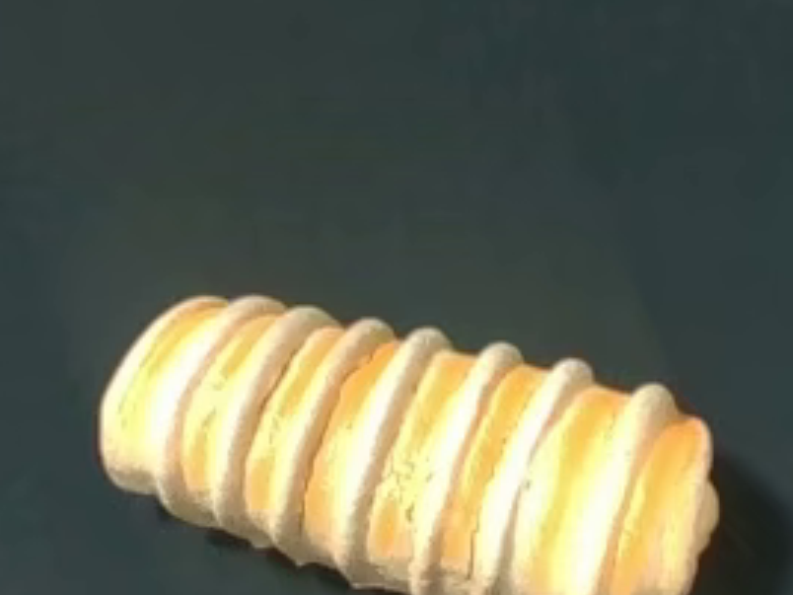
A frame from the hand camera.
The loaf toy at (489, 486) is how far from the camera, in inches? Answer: About 15.4 inches.
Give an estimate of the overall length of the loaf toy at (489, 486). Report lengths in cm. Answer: It's about 14.6 centimetres long.
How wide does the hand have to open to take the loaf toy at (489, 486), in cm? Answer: About 6.1 centimetres.
